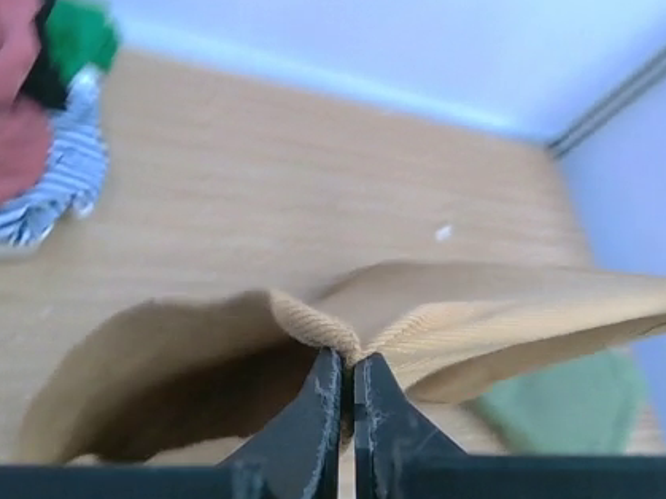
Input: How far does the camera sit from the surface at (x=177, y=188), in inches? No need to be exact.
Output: 25 inches.
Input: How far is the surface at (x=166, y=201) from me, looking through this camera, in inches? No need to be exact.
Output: 24 inches.
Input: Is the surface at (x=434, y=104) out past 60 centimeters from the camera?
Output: Yes.
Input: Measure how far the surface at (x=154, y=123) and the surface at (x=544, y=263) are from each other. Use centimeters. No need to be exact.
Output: 55 centimeters.
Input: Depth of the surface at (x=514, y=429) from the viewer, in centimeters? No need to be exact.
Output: 66 centimeters.
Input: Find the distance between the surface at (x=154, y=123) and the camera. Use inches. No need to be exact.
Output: 26 inches.
